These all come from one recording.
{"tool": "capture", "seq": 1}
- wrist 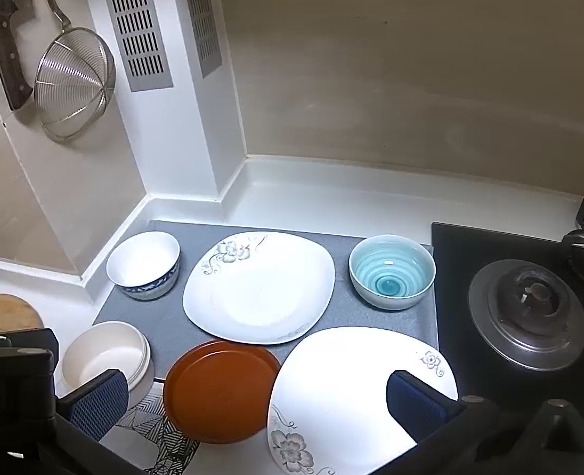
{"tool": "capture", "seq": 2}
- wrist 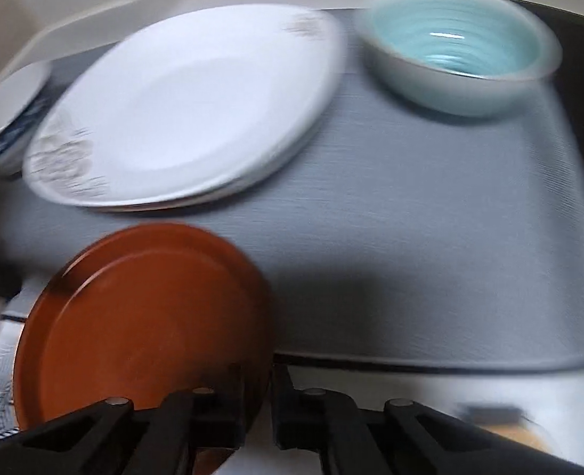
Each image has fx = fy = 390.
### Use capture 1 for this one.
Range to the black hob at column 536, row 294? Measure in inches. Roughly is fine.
Around 19 in

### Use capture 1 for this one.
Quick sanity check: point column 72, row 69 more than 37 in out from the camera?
No

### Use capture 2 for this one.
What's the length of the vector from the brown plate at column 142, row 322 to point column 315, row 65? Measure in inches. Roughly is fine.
Around 7 in

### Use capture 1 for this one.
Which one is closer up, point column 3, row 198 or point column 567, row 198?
Point column 3, row 198

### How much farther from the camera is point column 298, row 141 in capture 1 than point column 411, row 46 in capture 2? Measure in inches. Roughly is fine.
20 in

